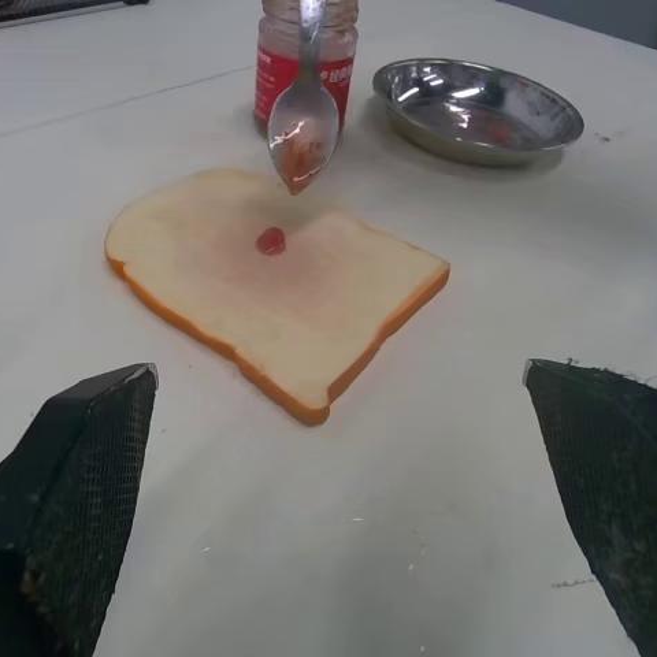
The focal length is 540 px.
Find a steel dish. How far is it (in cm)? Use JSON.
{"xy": [477, 111], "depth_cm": 38.6}
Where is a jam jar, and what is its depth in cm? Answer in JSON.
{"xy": [336, 80], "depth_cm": 30.8}
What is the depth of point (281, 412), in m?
0.193
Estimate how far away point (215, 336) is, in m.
0.203
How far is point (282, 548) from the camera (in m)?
0.158
